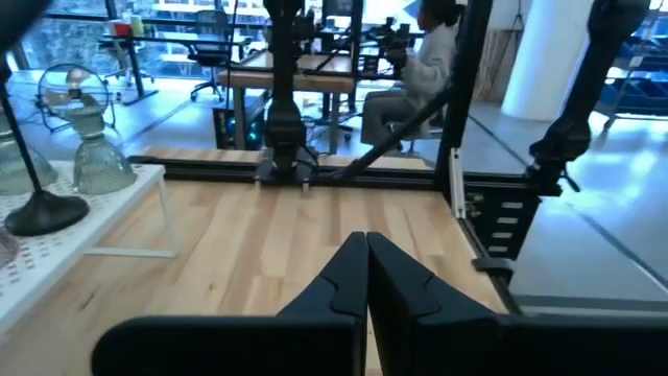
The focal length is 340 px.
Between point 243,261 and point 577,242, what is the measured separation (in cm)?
239.5

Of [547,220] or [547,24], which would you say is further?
[547,24]

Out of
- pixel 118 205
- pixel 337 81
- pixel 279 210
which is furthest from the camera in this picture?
pixel 337 81

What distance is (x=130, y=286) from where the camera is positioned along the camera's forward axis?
490mm

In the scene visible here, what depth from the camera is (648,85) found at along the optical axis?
402.2 cm

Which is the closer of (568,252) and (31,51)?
(568,252)

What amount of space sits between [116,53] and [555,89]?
18.874ft

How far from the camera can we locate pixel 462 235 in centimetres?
64.4

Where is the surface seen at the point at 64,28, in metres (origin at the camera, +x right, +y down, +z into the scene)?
(-3.580, -2.147, 4.405)

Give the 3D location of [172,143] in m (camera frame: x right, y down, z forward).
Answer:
(-1.550, -0.457, 3.194)

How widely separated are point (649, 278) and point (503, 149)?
1829mm

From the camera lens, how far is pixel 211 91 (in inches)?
194.24

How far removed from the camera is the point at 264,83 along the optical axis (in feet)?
6.334

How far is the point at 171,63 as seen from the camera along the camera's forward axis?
4879 mm

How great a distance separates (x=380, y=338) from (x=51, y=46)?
20.188 feet

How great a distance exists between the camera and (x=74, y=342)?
405 mm

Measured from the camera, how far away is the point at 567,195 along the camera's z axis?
2772 millimetres

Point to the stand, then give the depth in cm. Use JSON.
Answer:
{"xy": [63, 262], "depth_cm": 30.5}
